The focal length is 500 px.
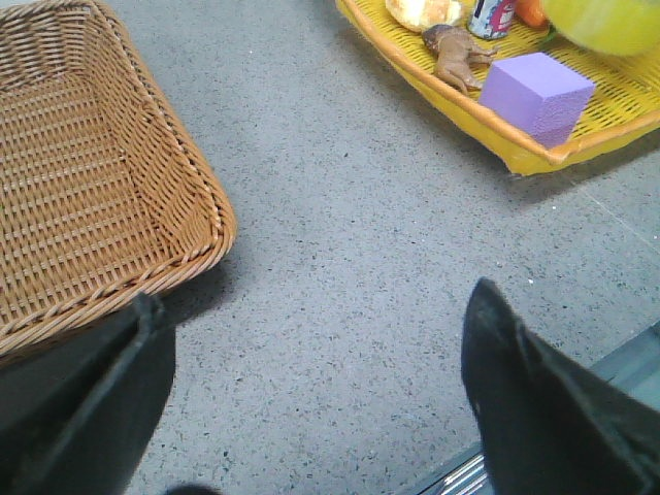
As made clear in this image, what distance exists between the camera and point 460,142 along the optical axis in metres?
0.460

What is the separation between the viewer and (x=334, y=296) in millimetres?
346

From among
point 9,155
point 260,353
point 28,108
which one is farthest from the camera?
point 28,108

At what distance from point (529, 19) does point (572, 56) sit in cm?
6.6

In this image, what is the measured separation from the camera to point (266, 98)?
0.495 metres

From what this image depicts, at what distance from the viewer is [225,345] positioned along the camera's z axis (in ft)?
1.042

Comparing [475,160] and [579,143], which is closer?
[579,143]

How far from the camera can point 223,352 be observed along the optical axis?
1.034 ft

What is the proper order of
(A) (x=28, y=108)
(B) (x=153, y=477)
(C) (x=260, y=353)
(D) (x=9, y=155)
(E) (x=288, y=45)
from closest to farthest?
(B) (x=153, y=477) → (C) (x=260, y=353) → (D) (x=9, y=155) → (A) (x=28, y=108) → (E) (x=288, y=45)

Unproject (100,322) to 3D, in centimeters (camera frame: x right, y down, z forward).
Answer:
(-12.2, 5.2, 26.9)

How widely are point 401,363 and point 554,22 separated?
0.394 m

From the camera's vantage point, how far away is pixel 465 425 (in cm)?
29.2

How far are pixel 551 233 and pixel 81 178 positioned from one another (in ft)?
1.185

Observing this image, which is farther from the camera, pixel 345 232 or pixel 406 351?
pixel 345 232

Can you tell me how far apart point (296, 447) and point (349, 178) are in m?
0.219

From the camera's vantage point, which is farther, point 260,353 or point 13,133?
point 13,133

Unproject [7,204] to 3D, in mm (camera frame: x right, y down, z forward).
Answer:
(-232, -14, 366)

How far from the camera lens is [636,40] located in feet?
1.545

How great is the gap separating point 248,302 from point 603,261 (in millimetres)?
261

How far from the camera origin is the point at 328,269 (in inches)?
14.20

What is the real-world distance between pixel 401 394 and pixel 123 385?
24.4cm

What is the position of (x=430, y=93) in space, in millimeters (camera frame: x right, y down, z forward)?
(86, -113, 435)

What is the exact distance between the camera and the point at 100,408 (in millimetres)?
76
